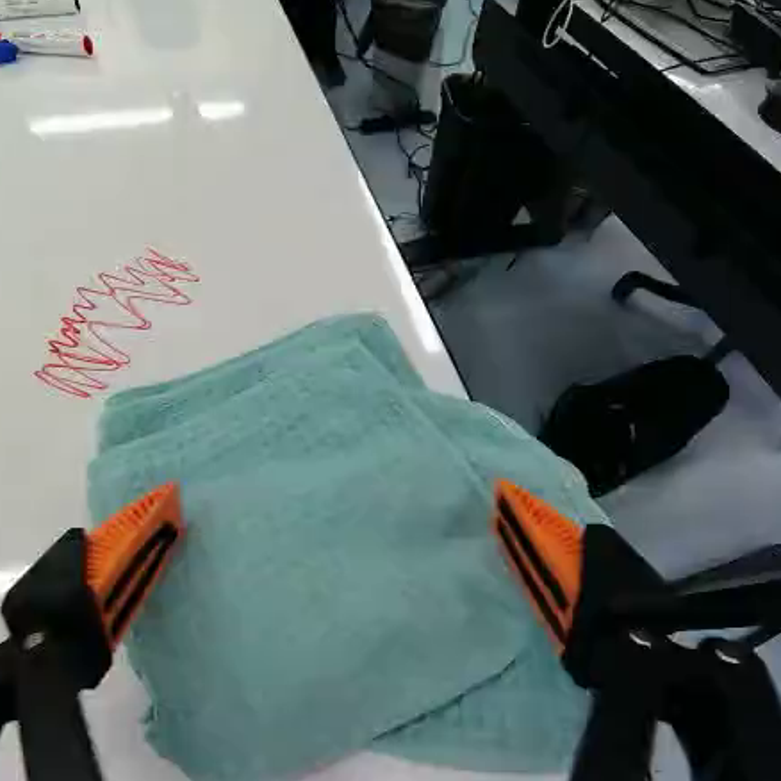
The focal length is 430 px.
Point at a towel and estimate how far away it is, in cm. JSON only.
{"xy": [316, 624], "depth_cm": 16.1}
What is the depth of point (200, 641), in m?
0.159
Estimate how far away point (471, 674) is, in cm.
16.2
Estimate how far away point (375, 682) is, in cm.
15.7
